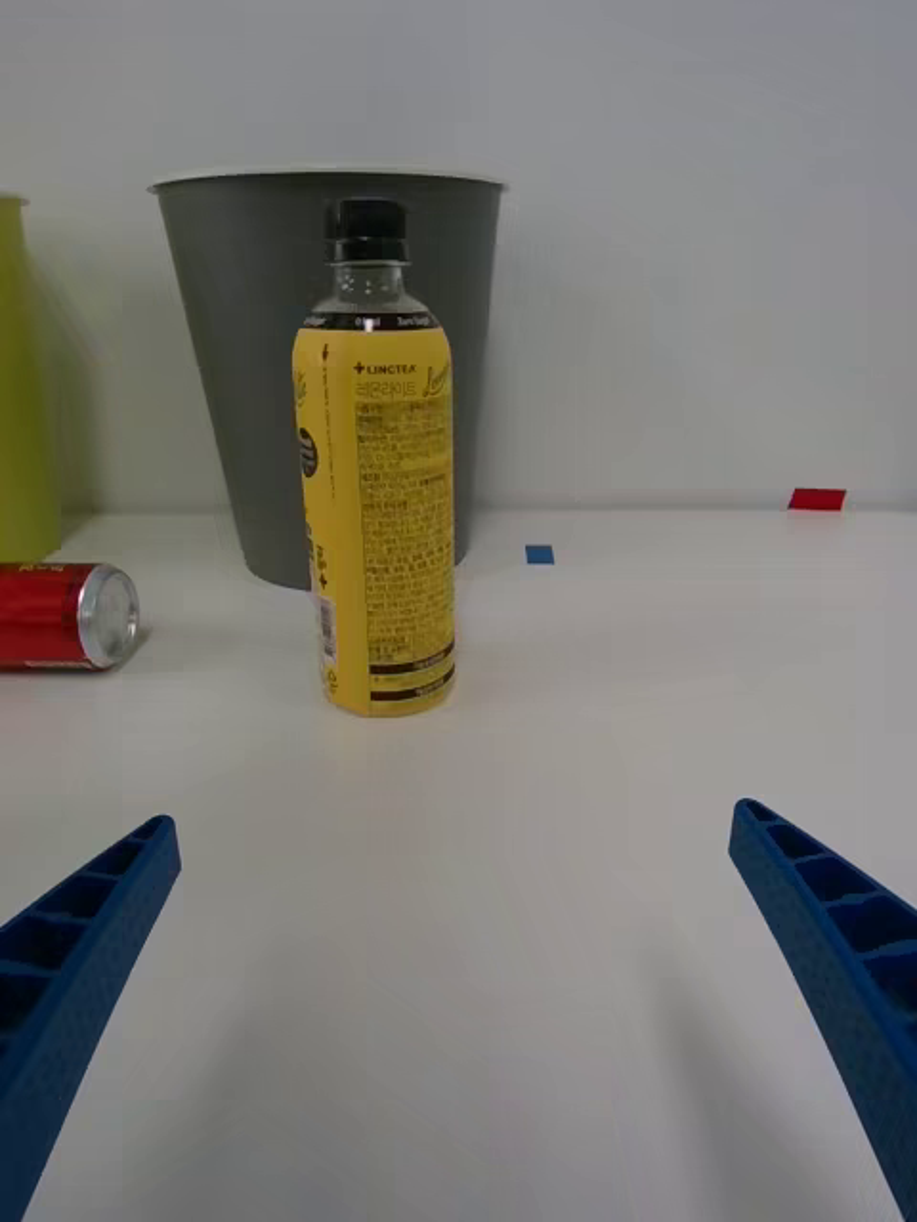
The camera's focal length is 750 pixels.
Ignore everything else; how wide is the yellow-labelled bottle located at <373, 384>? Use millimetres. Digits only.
59
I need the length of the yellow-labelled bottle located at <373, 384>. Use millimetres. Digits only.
204
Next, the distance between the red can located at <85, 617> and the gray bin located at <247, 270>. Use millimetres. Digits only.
193
